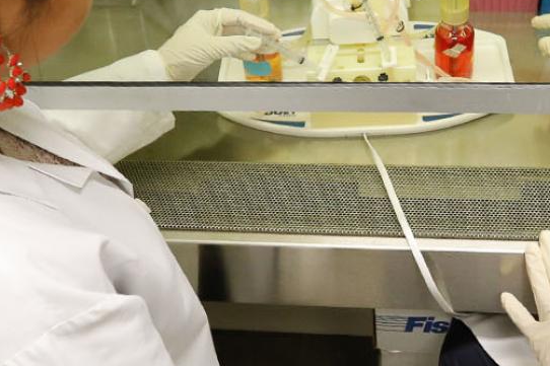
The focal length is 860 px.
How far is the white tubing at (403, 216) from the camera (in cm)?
122.5
